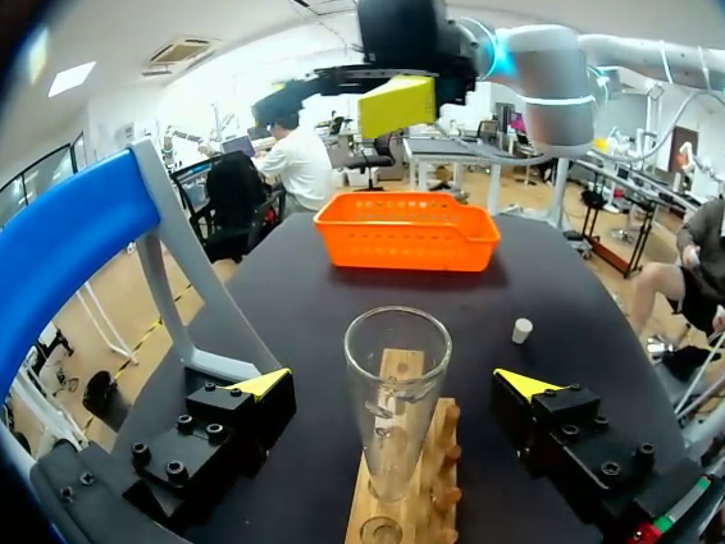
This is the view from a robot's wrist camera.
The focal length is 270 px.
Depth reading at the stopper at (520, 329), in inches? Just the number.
10.8

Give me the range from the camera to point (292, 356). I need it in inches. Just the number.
12.3

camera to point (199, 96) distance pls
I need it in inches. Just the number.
152.1

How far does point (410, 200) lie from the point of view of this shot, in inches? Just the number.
20.0

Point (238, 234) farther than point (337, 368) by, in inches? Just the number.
37.8

